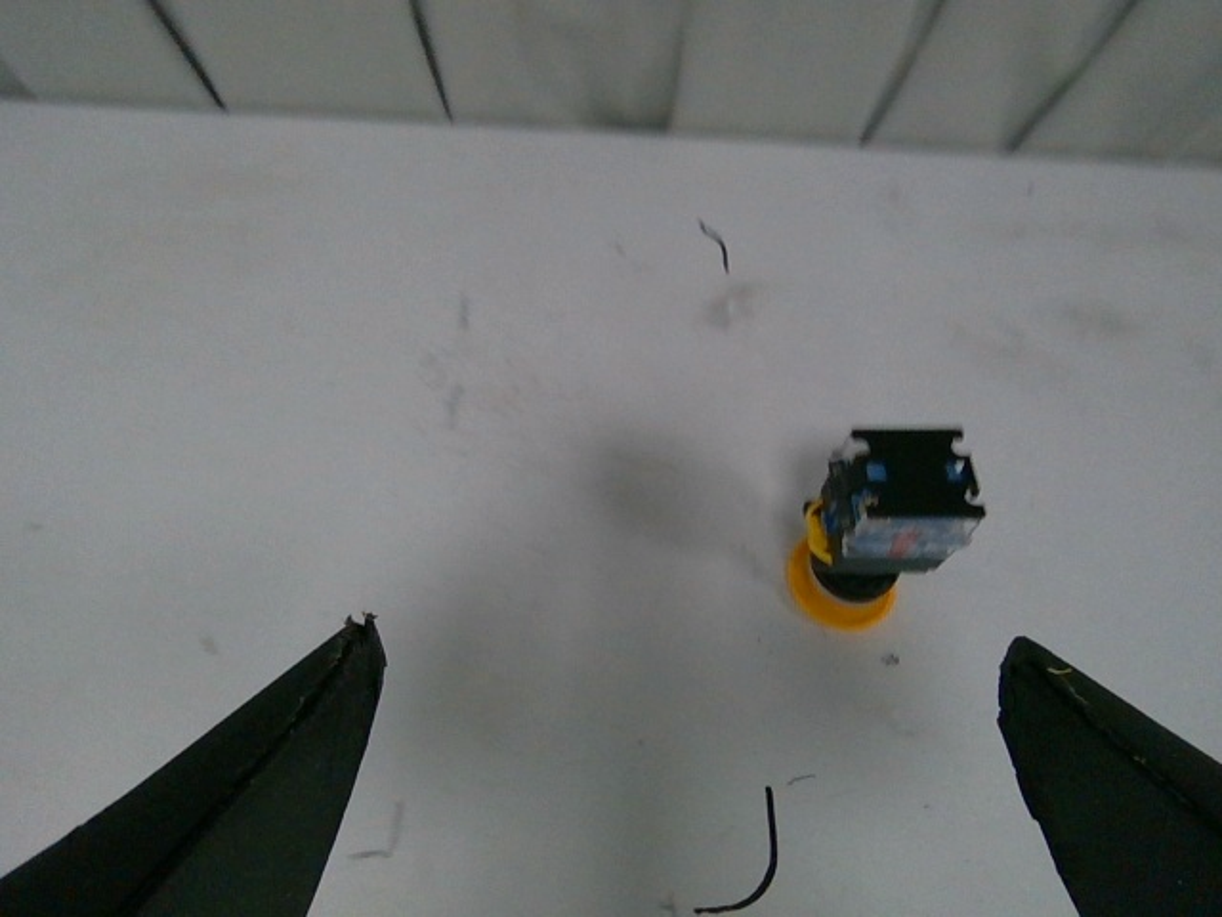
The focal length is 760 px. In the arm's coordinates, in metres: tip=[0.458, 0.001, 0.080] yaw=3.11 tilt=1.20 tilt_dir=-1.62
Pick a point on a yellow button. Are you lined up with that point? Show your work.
Yellow button: at (883, 526)
Spot straight below the gripper: (602, 888)
Gap right in the image ≈ 0.076 m
Gap up in the image ≈ 0.081 m
Image right, in the arm's axes = (cos(yaw), sin(yaw)) = (cos(3.11), sin(3.11)) = (-1.000, 0.032)
Image up, in the arm's axes = (-sin(yaw), cos(yaw)) = (-0.032, -1.000)
Move = gap right * image right + gap up * image up = 0.076 * (-1.000, 0.032) + 0.081 * (-0.032, -1.000) = (-0.079, -0.079) m
Target = tip + move = (0.458, 0.001) + (-0.079, -0.079) = (0.379, -0.078) m
Length of the move = sqrt((-0.079)^2 + (-0.079)^2) = 0.112 m
Lined up (within 0.02 m)? 0.112 >= 0.02, so no
